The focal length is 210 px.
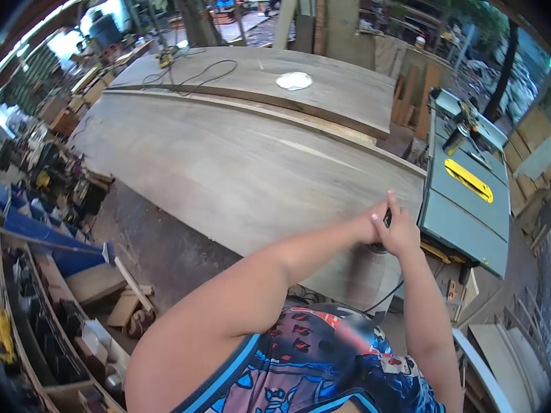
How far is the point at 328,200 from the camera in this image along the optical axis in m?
0.655

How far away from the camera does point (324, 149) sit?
75.3 centimetres

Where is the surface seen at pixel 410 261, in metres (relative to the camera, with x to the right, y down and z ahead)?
(0.289, 0.114, 0.376)

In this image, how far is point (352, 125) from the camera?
764 millimetres

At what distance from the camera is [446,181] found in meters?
0.663

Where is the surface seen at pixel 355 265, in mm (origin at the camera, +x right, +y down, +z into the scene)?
(238, 175, 581)

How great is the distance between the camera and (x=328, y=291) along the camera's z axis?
1.827 feet

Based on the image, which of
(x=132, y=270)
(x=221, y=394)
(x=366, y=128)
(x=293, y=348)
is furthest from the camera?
(x=132, y=270)

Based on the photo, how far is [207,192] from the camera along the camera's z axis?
718 millimetres

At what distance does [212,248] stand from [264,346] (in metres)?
1.517

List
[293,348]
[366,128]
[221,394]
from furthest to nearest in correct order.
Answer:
[366,128]
[293,348]
[221,394]

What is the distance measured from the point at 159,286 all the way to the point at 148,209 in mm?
740

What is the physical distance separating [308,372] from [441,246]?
0.967 m

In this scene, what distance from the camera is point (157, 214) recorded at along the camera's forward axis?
1702 mm

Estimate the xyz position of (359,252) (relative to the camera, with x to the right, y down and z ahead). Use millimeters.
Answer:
(251, 136, 591)

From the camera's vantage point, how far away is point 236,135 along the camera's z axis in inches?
31.43

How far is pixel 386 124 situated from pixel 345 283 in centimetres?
65.3

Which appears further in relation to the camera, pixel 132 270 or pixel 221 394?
pixel 132 270

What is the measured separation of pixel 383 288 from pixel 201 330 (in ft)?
1.863

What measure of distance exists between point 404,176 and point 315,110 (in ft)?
1.472

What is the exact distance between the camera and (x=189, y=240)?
1585 millimetres
